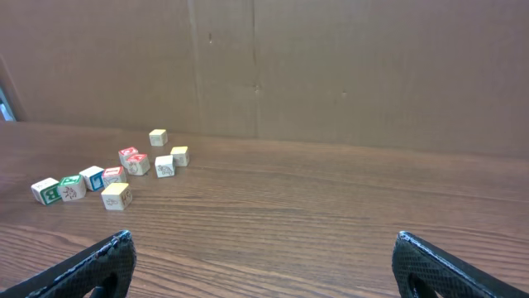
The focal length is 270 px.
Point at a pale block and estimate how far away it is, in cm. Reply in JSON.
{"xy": [116, 194], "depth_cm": 40.0}
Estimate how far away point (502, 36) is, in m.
0.456
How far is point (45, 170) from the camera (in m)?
0.536
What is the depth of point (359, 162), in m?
0.531
